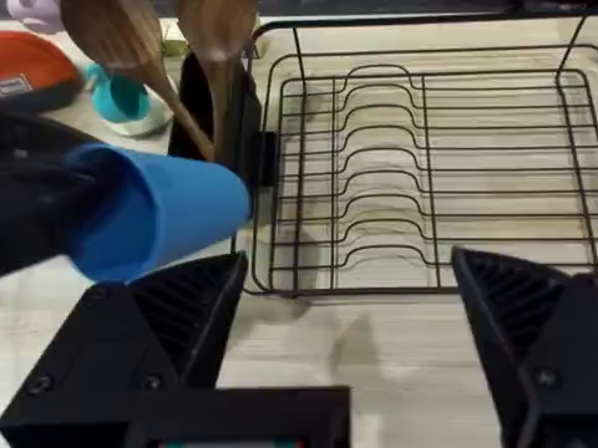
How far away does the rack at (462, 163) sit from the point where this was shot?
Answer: I'd estimate 50.4 centimeters.
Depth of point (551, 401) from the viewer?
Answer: I'd estimate 10.1 centimeters.
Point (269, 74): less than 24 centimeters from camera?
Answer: no
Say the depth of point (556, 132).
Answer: Approximately 50.0 centimeters.
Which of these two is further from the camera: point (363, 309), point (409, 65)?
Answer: Point (409, 65).
